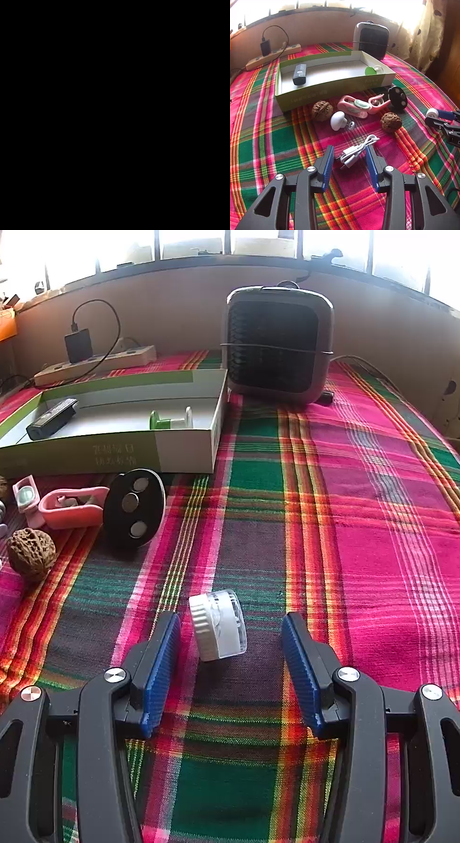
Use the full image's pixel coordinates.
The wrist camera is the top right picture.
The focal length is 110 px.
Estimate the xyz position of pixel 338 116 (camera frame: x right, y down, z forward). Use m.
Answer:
(-0.008, 0.002, 0.134)

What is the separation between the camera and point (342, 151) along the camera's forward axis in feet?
0.42

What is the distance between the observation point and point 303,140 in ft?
0.44

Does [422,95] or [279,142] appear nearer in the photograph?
[279,142]

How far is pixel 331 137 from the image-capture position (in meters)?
0.14

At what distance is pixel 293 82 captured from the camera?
193mm

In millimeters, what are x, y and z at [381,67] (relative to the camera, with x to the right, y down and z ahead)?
(85, -114, 233)

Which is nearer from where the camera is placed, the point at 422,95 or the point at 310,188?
the point at 310,188

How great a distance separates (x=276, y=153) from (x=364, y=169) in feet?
0.37

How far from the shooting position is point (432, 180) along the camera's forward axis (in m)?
0.10

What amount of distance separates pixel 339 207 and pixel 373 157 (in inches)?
2.66

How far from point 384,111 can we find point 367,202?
5.73 inches

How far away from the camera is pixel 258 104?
0.17 metres

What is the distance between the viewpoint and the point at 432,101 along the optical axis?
22.5cm

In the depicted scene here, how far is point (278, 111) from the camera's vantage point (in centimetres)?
16.1

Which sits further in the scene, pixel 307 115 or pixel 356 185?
pixel 307 115

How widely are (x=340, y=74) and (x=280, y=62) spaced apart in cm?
24.3
